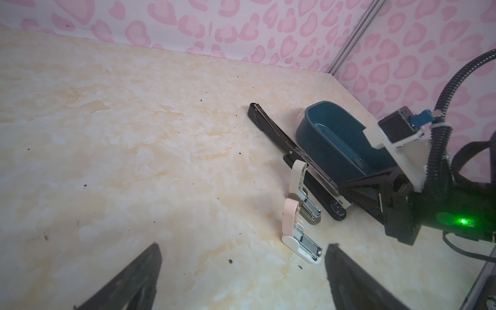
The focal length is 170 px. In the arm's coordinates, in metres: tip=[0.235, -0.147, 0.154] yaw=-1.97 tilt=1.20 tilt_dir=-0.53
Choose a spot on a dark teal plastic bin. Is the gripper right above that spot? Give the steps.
Dark teal plastic bin: pixel (343, 165)
Going straight down, the gripper lands at: (200, 287)
Gap right in the picture ≈ 0.240 m
Gap up in the picture ≈ 0.177 m
Picture right, in the arm's axes = (cos(yaw), sin(yaw)) = (cos(-1.97), sin(-1.97)) = (-0.389, -0.921)
Picture up, in the arm's axes = (-sin(yaw), cos(yaw)) = (0.921, -0.389)
Move = gap right · picture right + gap up · picture up = 0.240 · (-0.389, -0.921) + 0.177 · (0.921, -0.389) = (0.070, -0.290) m
New position = tip + move = (0.235, -0.147) + (0.070, -0.290) = (0.305, -0.437) m
Distance to move = √(0.070² + (-0.290)²) = 0.298 m
Lined up (within 0.02 m)? 0.298 ≥ 0.02, so no
